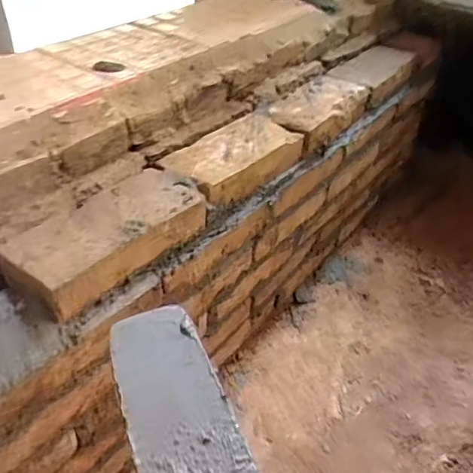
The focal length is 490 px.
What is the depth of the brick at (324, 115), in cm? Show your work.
Opposite edges: (302, 149), (369, 92)
Real size ≈ 16.0 cm
Size in pixels = sqrt((369 - 302)^2 + (149 - 92)^2) = 88 px
Depth = focal length * real size / size in pixels = 490 * 16.0 / 88 = 89.1 cm
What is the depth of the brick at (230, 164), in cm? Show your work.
Opposite edges: (157, 163), (303, 135)
Real size ≈ 22.8 cm
Size in pixels = sqrt((303 - 157)^2 + (163 - 135)^2) = 149 px
Depth = focal length * real size / size in pixels = 490 * 22.8 / 149 = 75.0 cm
